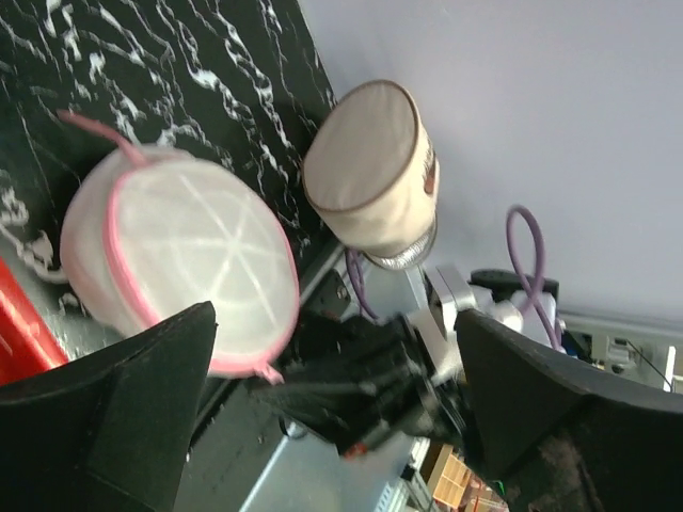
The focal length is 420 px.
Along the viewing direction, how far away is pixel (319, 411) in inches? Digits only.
12.4
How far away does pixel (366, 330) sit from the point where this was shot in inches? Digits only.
18.4
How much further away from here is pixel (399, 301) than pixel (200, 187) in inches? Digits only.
17.8
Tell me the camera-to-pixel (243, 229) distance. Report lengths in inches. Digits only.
12.6
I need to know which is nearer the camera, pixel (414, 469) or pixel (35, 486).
pixel (35, 486)
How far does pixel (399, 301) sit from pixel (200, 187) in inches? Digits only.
20.2
